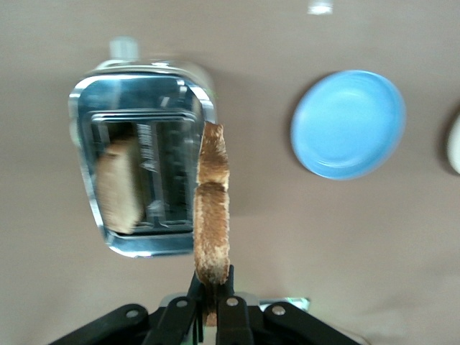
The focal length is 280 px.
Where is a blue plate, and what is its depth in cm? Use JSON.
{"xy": [347, 127], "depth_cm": 51.1}
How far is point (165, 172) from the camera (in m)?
0.34
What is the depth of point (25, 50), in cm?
41.8
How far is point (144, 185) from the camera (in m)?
0.34
